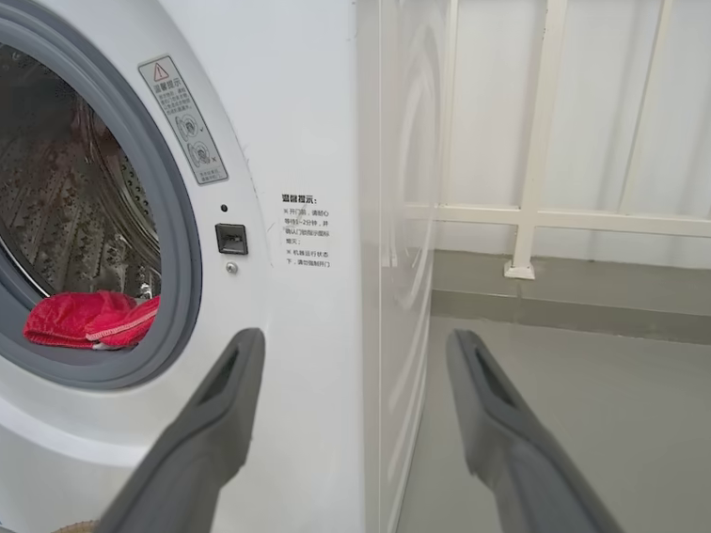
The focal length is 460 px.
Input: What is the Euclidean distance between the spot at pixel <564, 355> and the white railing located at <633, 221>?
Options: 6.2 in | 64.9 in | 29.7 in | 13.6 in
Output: 13.6 in
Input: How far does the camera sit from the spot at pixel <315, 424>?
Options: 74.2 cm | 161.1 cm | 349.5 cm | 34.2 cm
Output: 34.2 cm
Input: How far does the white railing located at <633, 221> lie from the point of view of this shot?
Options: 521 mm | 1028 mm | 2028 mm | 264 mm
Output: 1028 mm
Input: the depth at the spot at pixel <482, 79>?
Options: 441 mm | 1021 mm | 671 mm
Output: 1021 mm
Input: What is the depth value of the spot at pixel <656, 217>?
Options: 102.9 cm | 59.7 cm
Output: 102.9 cm
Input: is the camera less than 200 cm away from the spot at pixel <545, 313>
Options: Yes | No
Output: Yes
